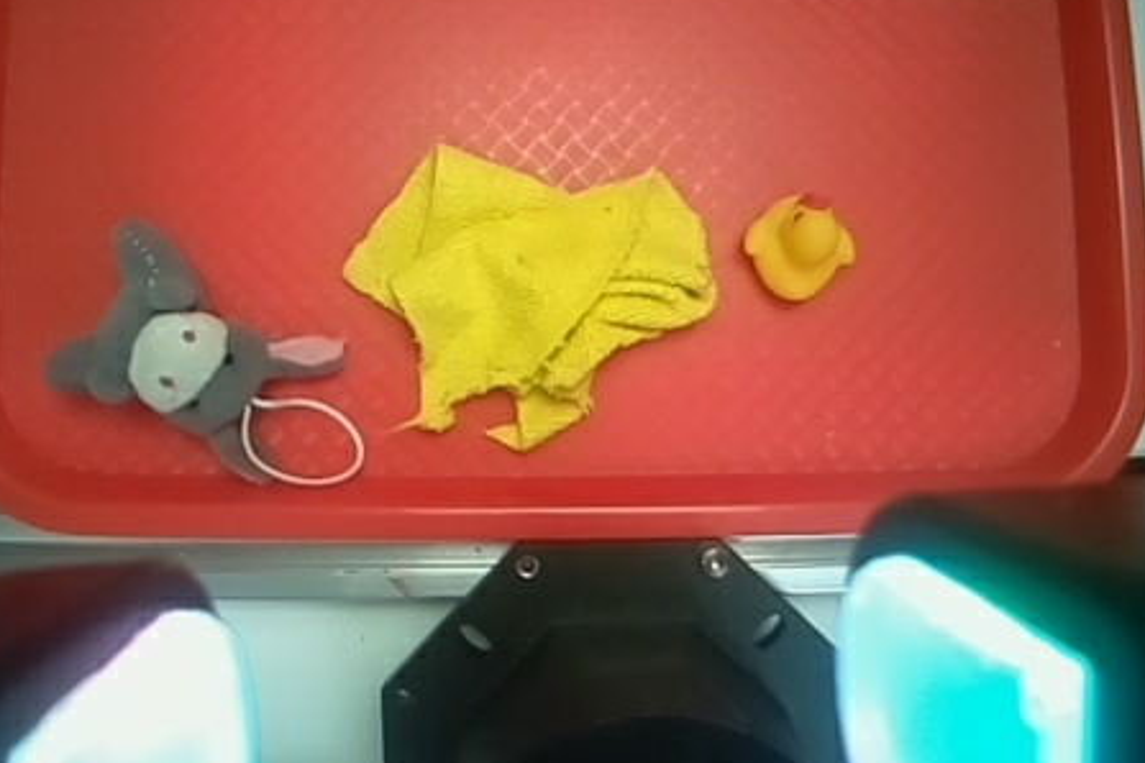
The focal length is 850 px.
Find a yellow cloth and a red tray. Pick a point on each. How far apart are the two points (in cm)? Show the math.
Yellow cloth: at (531, 285), depth ≈ 26.4 cm
Red tray: at (1, 6), depth ≈ 28.4 cm
Gap across the image ≈ 21.2 cm
Depth gap = 28.4 − 26.4 = 2.0 cm
Distance = √(gap across the image² + depth gap²) = √(21.2² + 2.0²) = 21.3 cm
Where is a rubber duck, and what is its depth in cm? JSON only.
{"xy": [797, 244], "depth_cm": 26.5}
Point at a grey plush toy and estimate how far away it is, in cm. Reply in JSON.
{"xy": [167, 354], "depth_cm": 23.9}
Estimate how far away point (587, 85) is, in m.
0.291
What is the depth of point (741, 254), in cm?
28.9
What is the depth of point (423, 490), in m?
0.274
